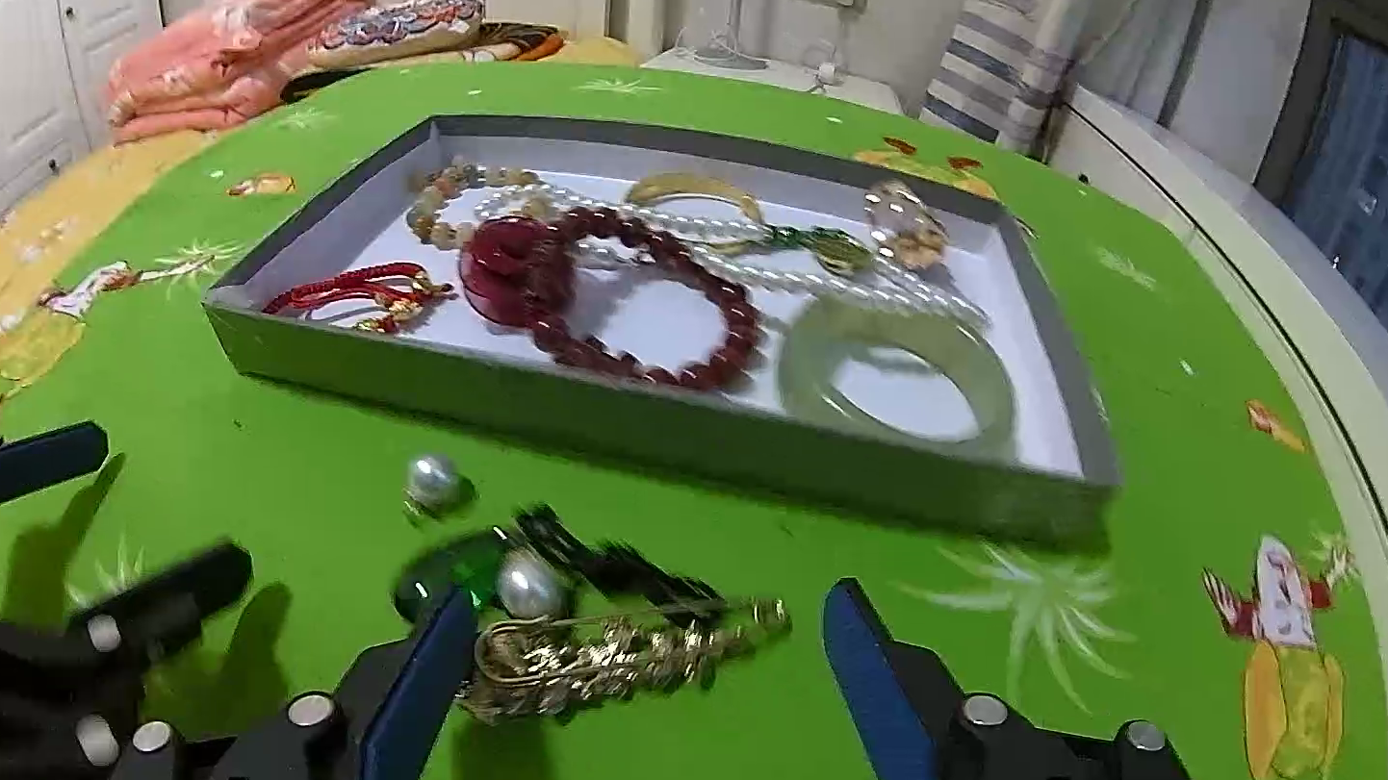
[request] Based on the image, is the pearl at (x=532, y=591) more than 4 cm across? Format: JSON
[reply] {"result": false}
[request] If the grey cardboard tray at (x=522, y=395) is your reference, is the pearl up or down in this image? Format: JSON
[reply] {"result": "down"}
